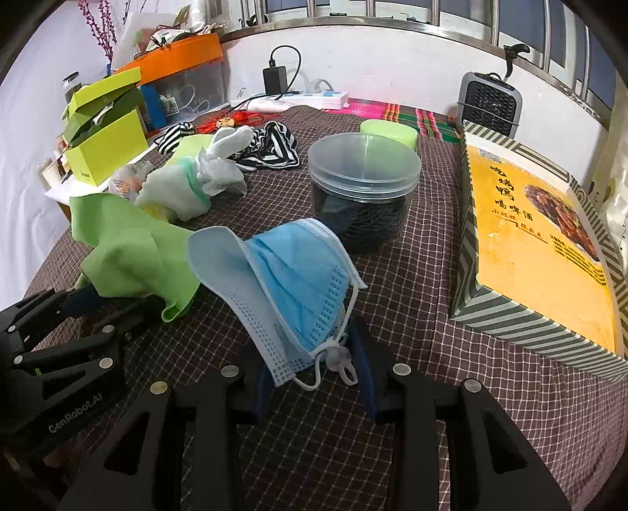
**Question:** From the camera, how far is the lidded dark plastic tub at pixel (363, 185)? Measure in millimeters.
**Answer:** Approximately 115mm

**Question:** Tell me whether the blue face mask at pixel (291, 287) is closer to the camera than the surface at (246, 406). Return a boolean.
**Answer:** False

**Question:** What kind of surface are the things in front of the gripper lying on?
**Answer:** They are lying on a dark brown cloth with a fine light checked pattern.

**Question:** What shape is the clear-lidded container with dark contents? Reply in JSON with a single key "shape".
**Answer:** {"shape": "cylindrical"}

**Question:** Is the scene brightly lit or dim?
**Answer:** Brightly lit

